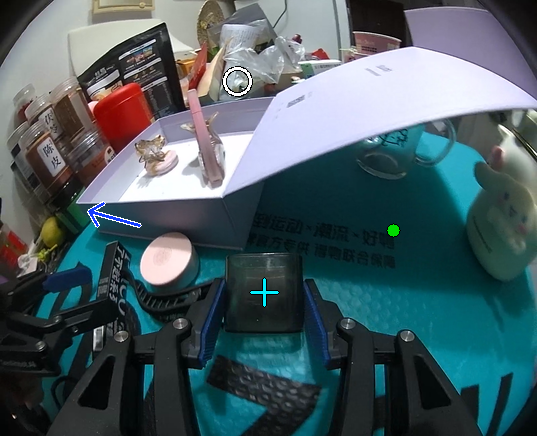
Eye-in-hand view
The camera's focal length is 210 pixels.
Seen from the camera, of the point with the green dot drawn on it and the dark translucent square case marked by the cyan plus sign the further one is the point with the green dot drawn on it.
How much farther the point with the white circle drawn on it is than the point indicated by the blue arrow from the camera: fifteen centimetres.
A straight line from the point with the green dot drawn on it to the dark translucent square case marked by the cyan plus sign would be thirteen centimetres long.
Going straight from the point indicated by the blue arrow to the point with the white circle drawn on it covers thirty-five centimetres.
